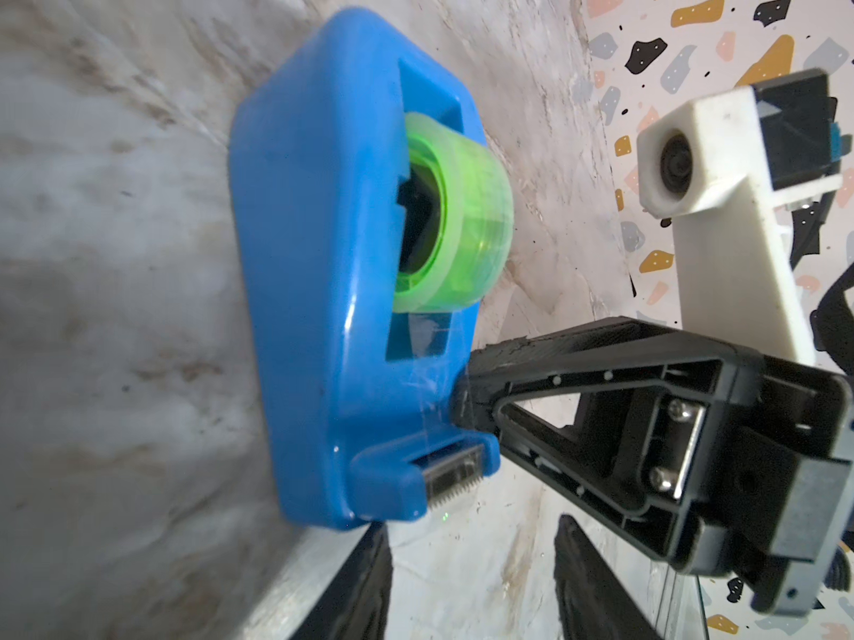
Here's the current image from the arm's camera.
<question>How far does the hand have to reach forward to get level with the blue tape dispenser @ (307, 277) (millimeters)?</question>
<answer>12 millimeters</answer>
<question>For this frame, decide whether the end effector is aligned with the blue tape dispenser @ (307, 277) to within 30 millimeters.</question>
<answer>no</answer>
